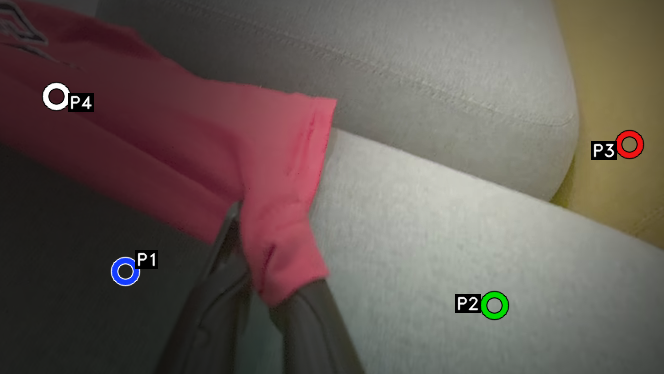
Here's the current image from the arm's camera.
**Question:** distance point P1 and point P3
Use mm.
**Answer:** 464

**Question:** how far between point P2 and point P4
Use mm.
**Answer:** 222

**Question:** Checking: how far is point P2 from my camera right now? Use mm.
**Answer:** 220

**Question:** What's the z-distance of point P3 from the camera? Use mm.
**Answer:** 437

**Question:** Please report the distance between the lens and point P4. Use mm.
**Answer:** 143

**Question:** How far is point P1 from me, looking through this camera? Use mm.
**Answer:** 160

